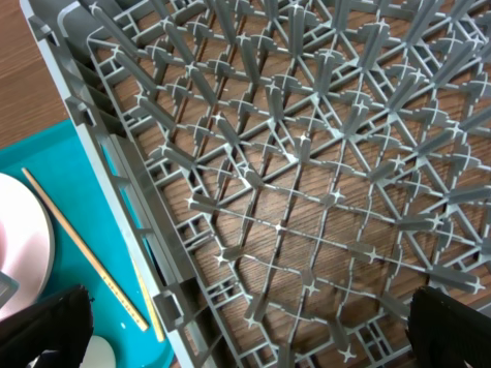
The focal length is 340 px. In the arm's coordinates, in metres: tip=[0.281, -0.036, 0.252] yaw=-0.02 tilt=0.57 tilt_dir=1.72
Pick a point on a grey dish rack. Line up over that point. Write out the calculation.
Grey dish rack: at (372, 67)
Spot straight below the gripper: (277, 247)
Offset right in the image: about 0.099 m
Offset up in the image: about 0.184 m
Image right, in the arm's axes = (cos(yaw), sin(yaw)) = (cos(-0.02), sin(-0.02)) = (1.000, -0.020)
Image up, in the arm's axes = (-sin(yaw), cos(yaw)) = (0.020, 1.000)
Move = offset right * image right + offset up * image up = 0.099 * (1.000, -0.020) + 0.184 * (0.020, 1.000) = (0.103, 0.182) m
New position = tip + move = (0.281, -0.036) + (0.103, 0.182) = (0.384, 0.146) m
Distance to move = sqrt(0.103^2 + 0.182^2) = 0.209 m
Lined up to begin with (within 0.02 m)? 0.209 >= 0.02, so no
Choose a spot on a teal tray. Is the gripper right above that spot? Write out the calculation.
Teal tray: at (49, 152)
Spot straight below the gripper: (277, 247)
Offset right in the image: about -0.273 m
Offset up in the image: about 0.107 m
Image right, in the arm's axes = (cos(yaw), sin(yaw)) = (cos(-0.02), sin(-0.02)) = (1.000, -0.020)
Image up, in the arm's axes = (-sin(yaw), cos(yaw)) = (0.020, 1.000)
Move = offset right * image right + offset up * image up = -0.273 * (1.000, -0.020) + 0.107 * (0.020, 1.000) = (-0.271, 0.112) m
New position = tip + move = (0.281, -0.036) + (-0.271, 0.112) = (0.010, 0.076) m
Distance to move = sqrt((-0.271)^2 + 0.112^2) = 0.293 m
Lined up (within 0.02 m)? 0.293 >= 0.02, so no
